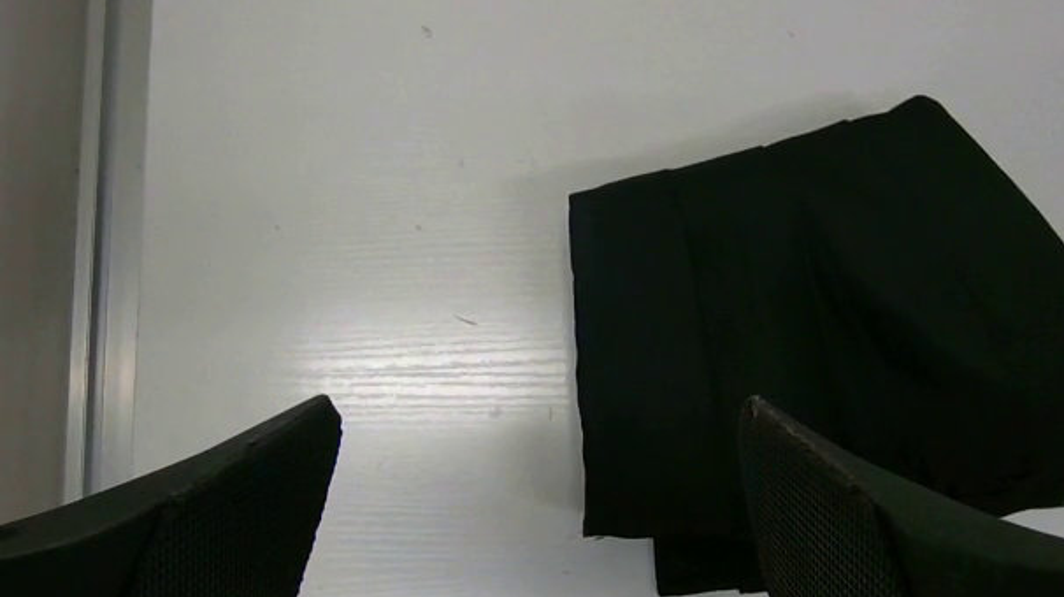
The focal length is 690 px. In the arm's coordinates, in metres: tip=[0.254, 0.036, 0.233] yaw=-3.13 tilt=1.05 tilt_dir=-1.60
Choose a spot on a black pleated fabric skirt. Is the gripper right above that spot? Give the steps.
Black pleated fabric skirt: at (855, 274)
Going straight down, the gripper lands at: (528, 429)
Gap right in the image ~ 0.157 m
Gap up in the image ~ 0.073 m
Image right, in the arm's axes = (cos(yaw), sin(yaw)) = (cos(-3.13), sin(-3.13)) = (-1.000, -0.012)
Image up, in the arm's axes = (-sin(yaw), cos(yaw)) = (0.012, -1.000)
Move = gap right * image right + gap up * image up = 0.157 * (-1.000, -0.012) + 0.073 * (0.012, -1.000) = (-0.156, -0.075) m
Goal = tip + move = (0.254, 0.036) + (-0.156, -0.075) = (0.098, -0.039) m
Distance to move = sqrt((-0.156)**2 + (-0.075)**2) = 0.173 m
Lined up (within 0.02 m)? 0.173 >= 0.02, so no
